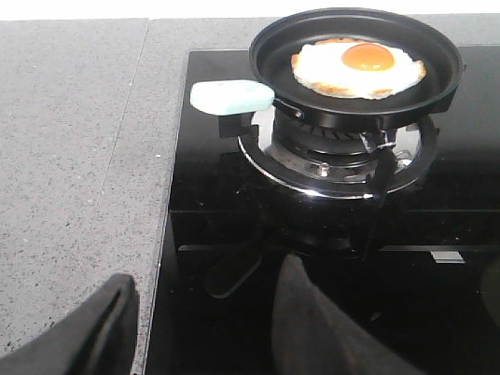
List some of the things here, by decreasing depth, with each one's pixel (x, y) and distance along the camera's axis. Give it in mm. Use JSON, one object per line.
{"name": "black frying pan", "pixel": [270, 51], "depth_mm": 410}
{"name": "fried egg", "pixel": [337, 67], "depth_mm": 382}

